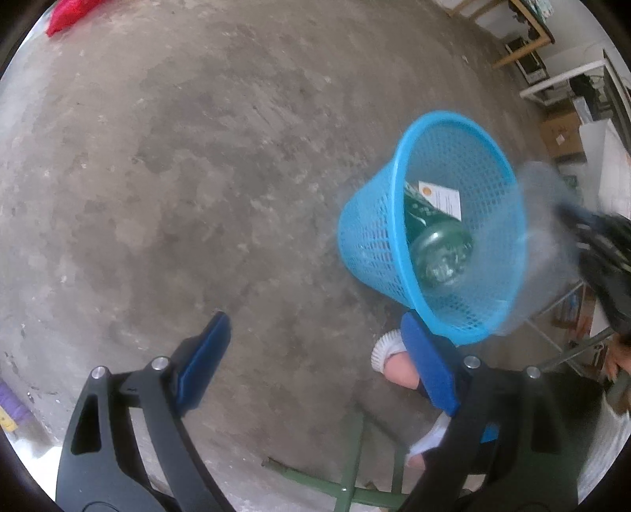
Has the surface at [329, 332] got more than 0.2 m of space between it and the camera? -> yep
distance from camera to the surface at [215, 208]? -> It's 0.321 m away.
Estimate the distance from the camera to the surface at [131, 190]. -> It's 0.276 m away.
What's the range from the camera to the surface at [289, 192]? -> 0.356 m.
